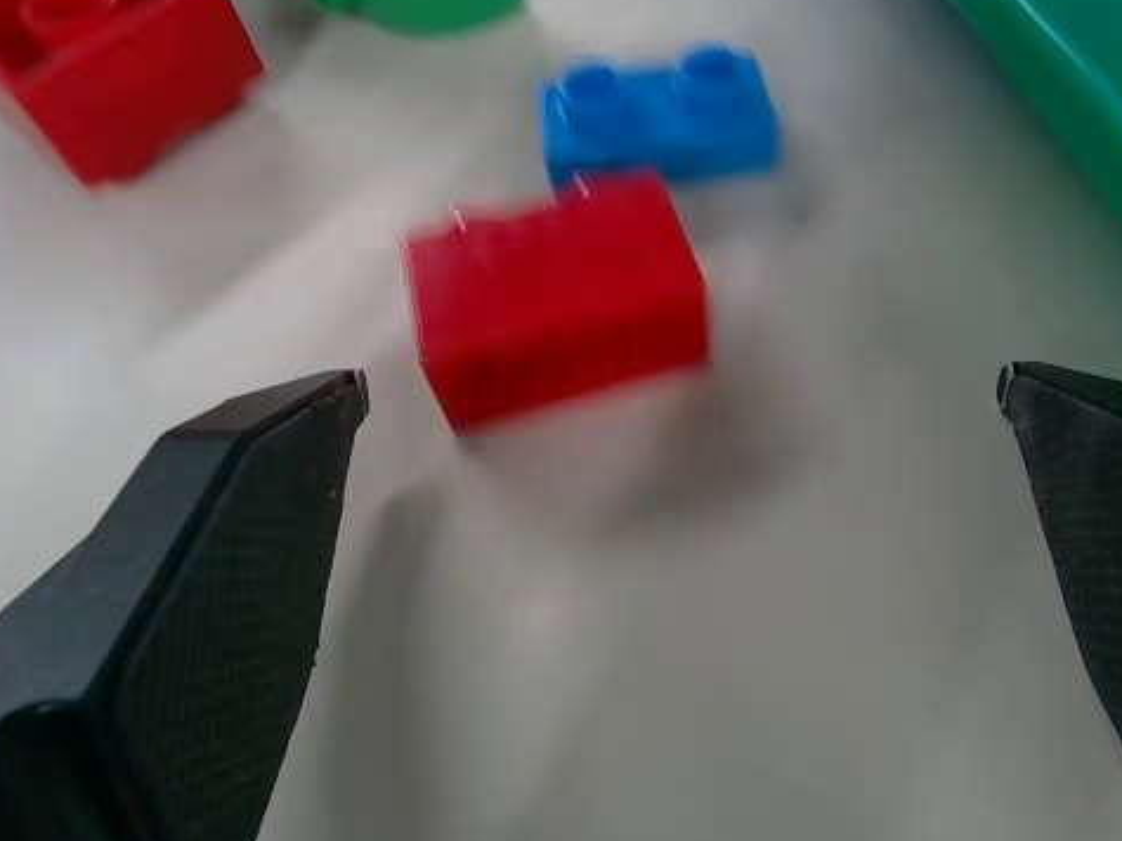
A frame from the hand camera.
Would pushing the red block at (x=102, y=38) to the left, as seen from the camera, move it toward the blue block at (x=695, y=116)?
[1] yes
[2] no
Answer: 2
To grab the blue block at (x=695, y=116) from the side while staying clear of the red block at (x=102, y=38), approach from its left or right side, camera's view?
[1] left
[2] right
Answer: 2
